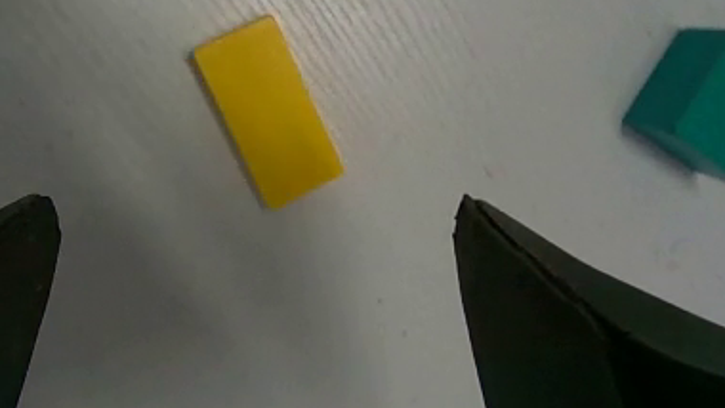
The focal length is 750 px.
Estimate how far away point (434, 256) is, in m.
0.235
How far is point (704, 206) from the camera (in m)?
0.249
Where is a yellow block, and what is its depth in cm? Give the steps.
Pixel: (250, 71)
Endpoints: (231, 33), (307, 191)
Size in pixels = √((307 − 231)² + (191 − 33)²) = 175 px
Physical size ≈ 4.9 cm
Distance from the camera = focal length × physical size / size in pixels = 750 × 4.9 / 175 = 21.0 cm
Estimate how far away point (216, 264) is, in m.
0.223
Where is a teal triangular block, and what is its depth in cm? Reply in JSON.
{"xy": [691, 109], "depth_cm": 21.6}
